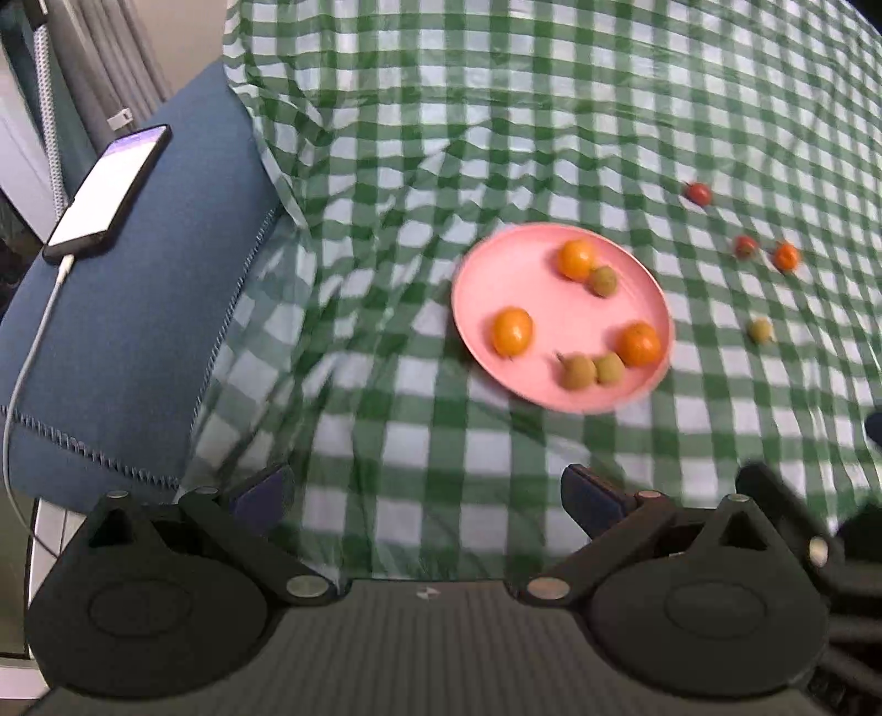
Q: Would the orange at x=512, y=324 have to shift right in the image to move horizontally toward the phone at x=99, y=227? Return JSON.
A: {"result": "no"}
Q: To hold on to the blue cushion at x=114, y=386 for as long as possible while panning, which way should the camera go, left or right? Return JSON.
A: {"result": "left"}
